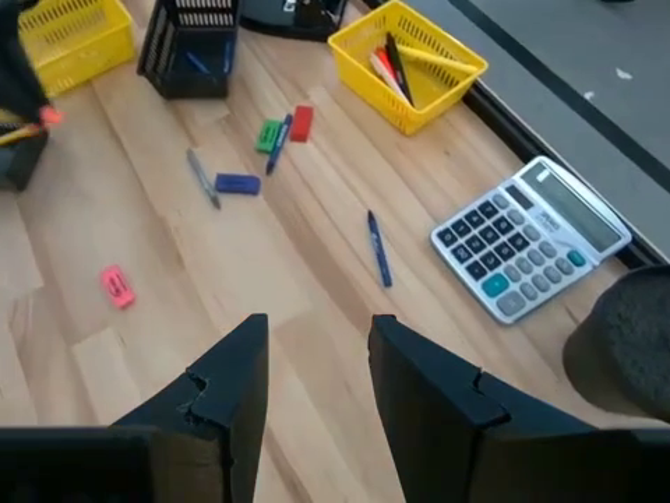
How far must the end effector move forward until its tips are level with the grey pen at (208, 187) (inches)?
Moving straight along its axis, the tool tip reaches the level of the grey pen at (208, 187) after 16.3 inches.

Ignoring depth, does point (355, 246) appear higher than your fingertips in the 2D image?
Yep.

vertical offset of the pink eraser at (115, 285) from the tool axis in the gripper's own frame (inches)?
In the end effector's frame, the vertical correction needed to align with the pink eraser at (115, 285) is 5.5 inches down.

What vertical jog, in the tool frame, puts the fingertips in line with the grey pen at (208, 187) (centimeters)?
The up/down offset of the grey pen at (208, 187) from the tool axis, in the end effector's frame, is 5.5 centimeters down.

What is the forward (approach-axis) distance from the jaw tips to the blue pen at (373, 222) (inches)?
Depth-wise, along the approach, the blue pen at (373, 222) lies in front of the fingers by 14.5 inches.

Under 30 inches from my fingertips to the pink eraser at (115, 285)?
Yep

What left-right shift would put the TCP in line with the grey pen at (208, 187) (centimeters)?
The arm's lateral step to align the jaws with the grey pen at (208, 187) is 9.3 centimeters left.

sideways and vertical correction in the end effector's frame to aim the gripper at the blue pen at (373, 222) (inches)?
The sideways and vertical offset from the gripper's axis to the blue pen at (373, 222) is 3.4 inches right and 3.3 inches down.

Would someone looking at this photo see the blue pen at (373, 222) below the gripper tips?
Nope.

